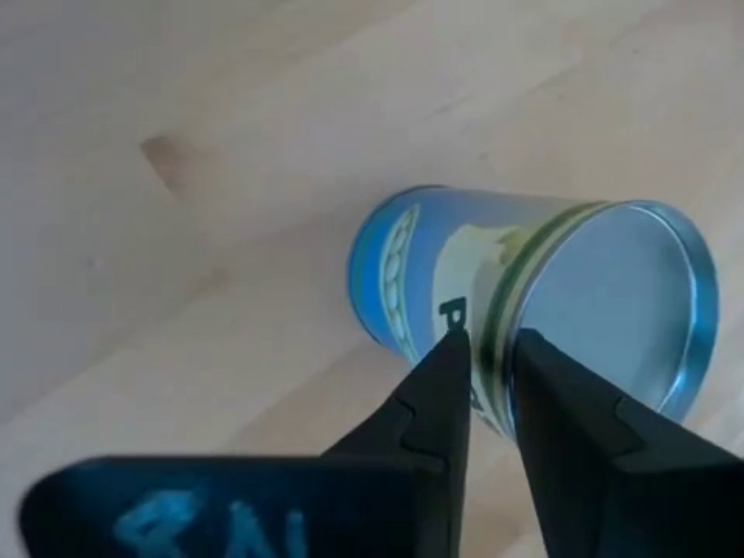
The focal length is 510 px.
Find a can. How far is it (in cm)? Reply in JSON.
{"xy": [541, 310], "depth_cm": 10.5}
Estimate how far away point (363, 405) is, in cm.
19.3
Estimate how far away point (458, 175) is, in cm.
19.2
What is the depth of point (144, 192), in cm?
14.5
